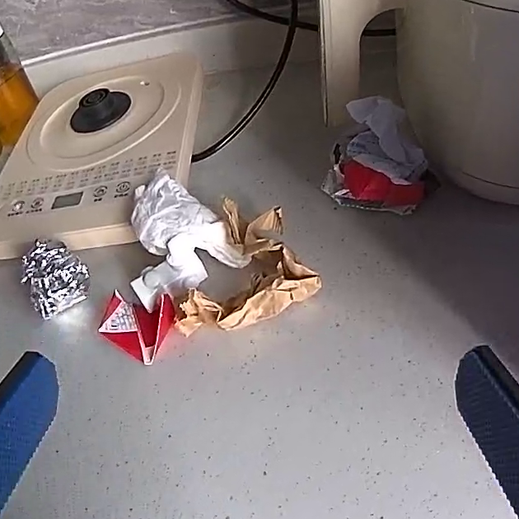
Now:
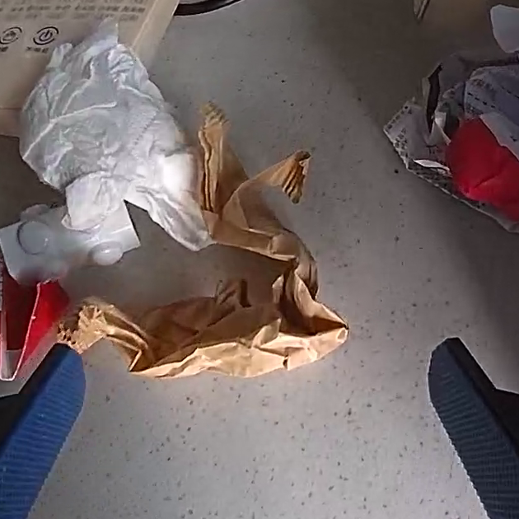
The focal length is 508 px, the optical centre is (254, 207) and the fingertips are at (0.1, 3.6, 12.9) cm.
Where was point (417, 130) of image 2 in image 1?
[334, 180]
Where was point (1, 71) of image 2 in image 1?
[105, 209]
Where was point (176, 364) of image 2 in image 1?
[239, 313]
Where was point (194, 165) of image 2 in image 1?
[225, 227]
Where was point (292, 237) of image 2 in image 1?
[280, 241]
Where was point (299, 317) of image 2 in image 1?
[293, 275]
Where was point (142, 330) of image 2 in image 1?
[219, 303]
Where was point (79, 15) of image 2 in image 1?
[138, 172]
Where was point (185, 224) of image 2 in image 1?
[228, 256]
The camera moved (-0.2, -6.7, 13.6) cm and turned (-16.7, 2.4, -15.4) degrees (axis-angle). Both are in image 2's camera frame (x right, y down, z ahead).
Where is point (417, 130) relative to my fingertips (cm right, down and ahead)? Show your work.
Match in image 1: (334, 180)
Lens distortion: small
Corrected for the turn = (334, 180) rotated by (16.7, -2.4, 15.4) degrees = (341, 48)
Parallax in y = 48 − 130 = -82 px
Pixels from centre = 48 − 207 = -159 px
Depth = (focal length × move down − pixels from centre × move ahead) ÷ parallax = (508 × (-6.7) − (-159) × 13.6) ÷ (-82) = (-3403.6 − (-2162.4)) ÷ (-82) = -1241.2 ÷ (-82) = 15.1 cm
Right of the camera ≈ 5.1 cm
Down from the camera ≈ -2.4 cm
From the fingertips = (right, down, depth) − fingertips = (5.1, -2.4, 15.1) − (0.1, 3.6, 12.9) = (5.0, -6.0, 2.2) cm
Between the fingers? no
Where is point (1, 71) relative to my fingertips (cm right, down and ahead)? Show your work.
Match in image 1: (105, 209)
Lens distortion: too large to triangulate
Depth by eye ≈ 16.9 cm
Right of the camera ≈ -9.5 cm
Down from the camera ≈ -5.1 cm
From the fingertips = (right, down, depth) − fingertips = (-9.5, -5.1, 16.9) − (0.1, 3.6, 12.9) = (-9.6, -8.7, 4.0) cm
Between the fingers? no
